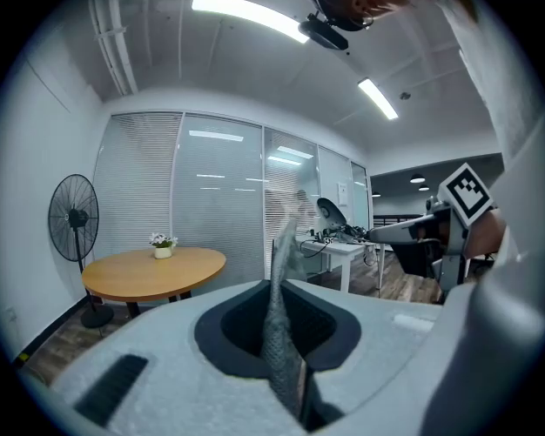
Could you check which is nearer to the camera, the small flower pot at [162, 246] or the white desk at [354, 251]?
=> small flower pot
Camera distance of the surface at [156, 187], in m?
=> 1.126
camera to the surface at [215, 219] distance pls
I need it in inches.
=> 56.4
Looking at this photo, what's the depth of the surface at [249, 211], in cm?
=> 161.9
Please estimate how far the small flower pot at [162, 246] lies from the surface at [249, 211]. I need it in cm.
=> 102.5
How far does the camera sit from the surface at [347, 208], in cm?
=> 259.8
